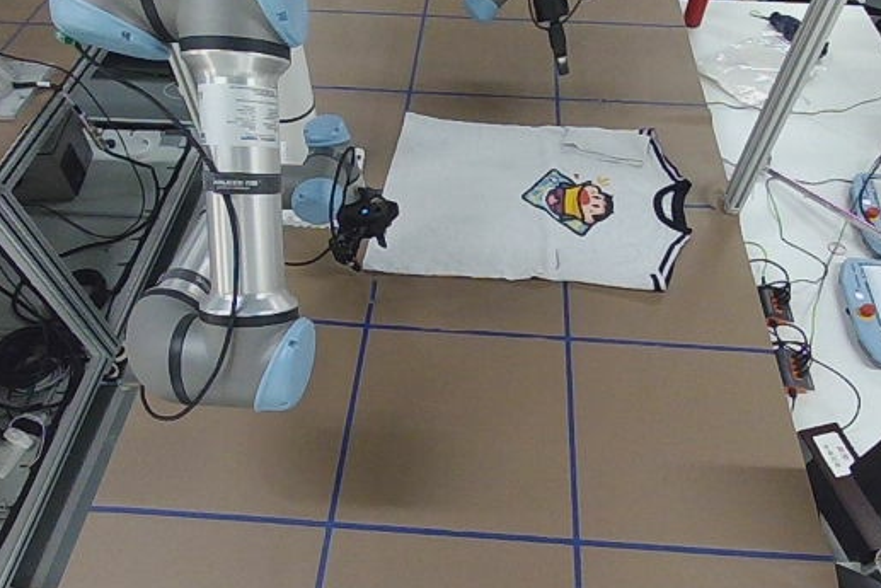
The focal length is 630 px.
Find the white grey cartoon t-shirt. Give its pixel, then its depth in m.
(462, 196), 1.466 m
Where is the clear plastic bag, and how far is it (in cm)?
(748, 67), 196.9 cm
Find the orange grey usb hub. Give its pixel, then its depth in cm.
(776, 302), 138.0 cm
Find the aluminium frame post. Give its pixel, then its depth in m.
(800, 70), 1.141 m
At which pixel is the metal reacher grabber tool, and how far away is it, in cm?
(844, 212), 155.0 cm
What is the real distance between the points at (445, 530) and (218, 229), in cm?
58.5
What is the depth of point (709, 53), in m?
2.01
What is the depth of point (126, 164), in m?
2.61
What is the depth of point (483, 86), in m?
1.73
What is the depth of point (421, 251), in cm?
136.9
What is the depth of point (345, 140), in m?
1.08
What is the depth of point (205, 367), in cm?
73.4
